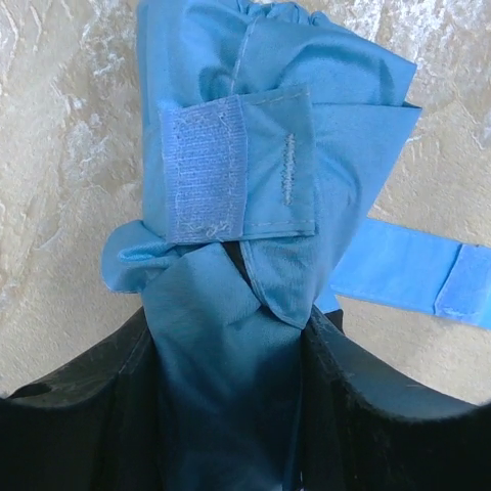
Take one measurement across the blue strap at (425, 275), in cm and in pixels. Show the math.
Actual span ≈ 2.9 cm
Endpoints: (416, 310), (435, 237)
Span in pixels = √((435 − 416)² + (310 − 237)²) = 75 px
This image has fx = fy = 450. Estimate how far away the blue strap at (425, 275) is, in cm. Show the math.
Distance = focal length × actual span ÷ span in pixels = 450 × 2.9 ÷ 75 = 17.4 cm
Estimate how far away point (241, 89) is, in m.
0.10
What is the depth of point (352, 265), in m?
0.16
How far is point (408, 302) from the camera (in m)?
0.17
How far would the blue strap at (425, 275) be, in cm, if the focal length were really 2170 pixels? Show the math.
Distance = focal length × actual span ÷ span in pixels = 2170 × 2.9 ÷ 75 = 83.9 cm
